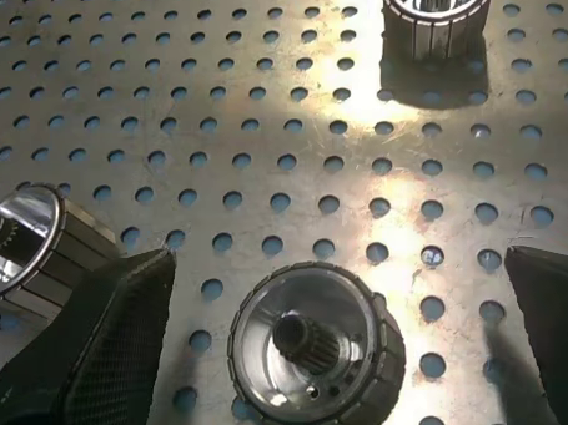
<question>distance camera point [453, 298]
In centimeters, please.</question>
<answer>12.8</answer>
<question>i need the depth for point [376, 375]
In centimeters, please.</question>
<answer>10.1</answer>
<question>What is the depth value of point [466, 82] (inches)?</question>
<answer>6.6</answer>
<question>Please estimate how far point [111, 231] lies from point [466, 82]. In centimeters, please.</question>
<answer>12.7</answer>
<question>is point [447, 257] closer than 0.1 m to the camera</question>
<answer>No.</answer>
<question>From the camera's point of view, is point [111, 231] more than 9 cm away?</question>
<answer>Yes.</answer>
